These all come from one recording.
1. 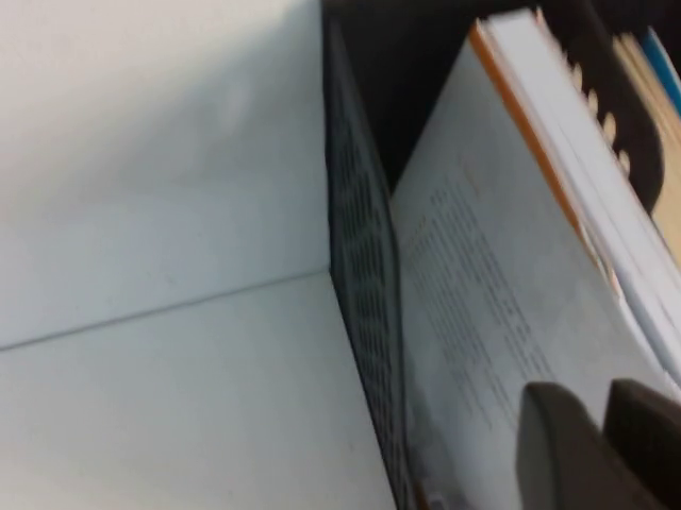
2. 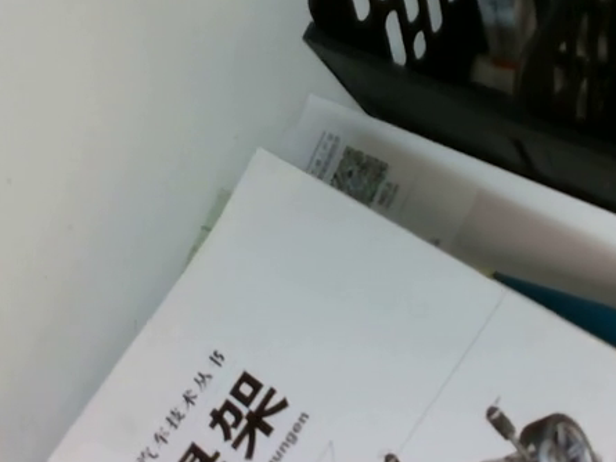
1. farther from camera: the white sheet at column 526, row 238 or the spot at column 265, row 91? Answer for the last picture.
I think the spot at column 265, row 91.
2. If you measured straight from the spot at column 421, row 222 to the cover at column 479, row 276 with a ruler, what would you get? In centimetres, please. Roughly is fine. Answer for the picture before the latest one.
Somewhere around 6 cm.
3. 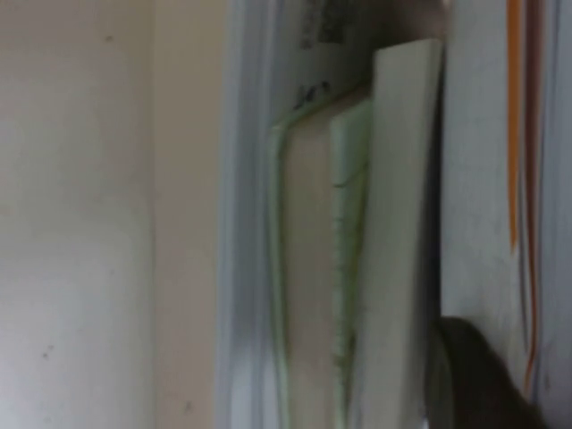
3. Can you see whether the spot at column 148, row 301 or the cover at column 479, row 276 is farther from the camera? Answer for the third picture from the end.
The spot at column 148, row 301 lies farther out.
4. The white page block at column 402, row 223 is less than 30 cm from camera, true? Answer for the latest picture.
yes
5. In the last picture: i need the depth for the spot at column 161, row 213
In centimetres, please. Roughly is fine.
Roughly 17 cm from the viewpoint.
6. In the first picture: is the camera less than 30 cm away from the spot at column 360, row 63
yes
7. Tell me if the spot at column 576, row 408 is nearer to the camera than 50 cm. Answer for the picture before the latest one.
yes
